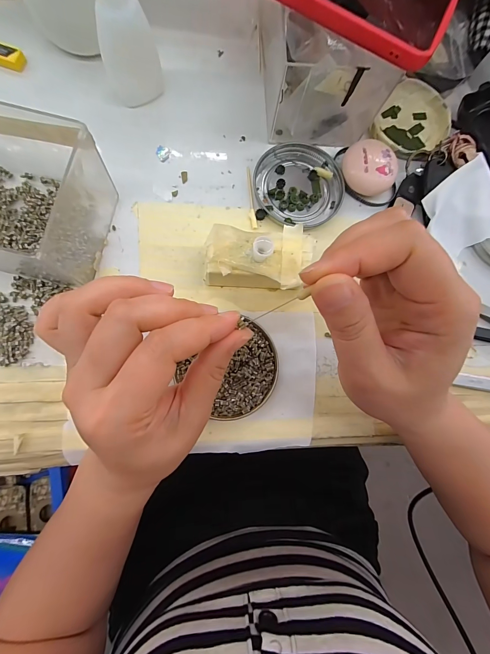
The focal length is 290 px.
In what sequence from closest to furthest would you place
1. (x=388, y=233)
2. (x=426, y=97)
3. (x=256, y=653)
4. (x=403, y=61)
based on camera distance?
(x=388, y=233)
(x=256, y=653)
(x=403, y=61)
(x=426, y=97)

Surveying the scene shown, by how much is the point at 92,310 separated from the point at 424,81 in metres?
0.374

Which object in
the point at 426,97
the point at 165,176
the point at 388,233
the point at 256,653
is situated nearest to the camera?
the point at 388,233

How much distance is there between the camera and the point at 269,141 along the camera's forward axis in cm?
26.5

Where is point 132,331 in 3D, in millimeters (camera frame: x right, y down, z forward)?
(-49, 2, 127)

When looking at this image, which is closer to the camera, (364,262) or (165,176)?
(364,262)

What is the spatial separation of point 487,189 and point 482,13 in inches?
7.89

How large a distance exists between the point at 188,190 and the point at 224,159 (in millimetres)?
45

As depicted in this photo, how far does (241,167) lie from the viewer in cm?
25.9

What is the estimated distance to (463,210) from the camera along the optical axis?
0.259 meters

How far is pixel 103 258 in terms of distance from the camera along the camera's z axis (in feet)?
0.766

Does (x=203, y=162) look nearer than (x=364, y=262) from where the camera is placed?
No

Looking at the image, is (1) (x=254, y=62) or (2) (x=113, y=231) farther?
(1) (x=254, y=62)

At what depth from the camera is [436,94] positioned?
281 millimetres

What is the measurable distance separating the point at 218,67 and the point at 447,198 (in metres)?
0.243

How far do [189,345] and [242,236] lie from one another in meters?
0.113

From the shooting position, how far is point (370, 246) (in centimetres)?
11.3

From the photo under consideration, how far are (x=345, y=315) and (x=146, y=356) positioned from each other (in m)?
0.085

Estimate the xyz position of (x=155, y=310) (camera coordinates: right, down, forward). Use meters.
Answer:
(-0.040, -0.007, 0.131)

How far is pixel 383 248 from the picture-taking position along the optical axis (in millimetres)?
112

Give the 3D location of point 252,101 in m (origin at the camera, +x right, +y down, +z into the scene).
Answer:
(0.007, -0.209, 0.269)

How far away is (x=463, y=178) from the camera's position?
0.837 feet

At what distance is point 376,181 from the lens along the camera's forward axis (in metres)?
0.248
